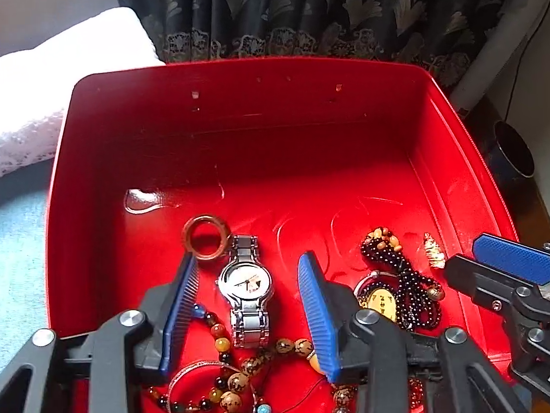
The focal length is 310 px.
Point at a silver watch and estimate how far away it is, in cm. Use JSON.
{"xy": [243, 281], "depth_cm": 15.7}
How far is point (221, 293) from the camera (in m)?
0.151
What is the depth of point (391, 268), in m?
0.173
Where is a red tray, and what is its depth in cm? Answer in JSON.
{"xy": [304, 152], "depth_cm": 22.6}
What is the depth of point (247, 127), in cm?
22.6
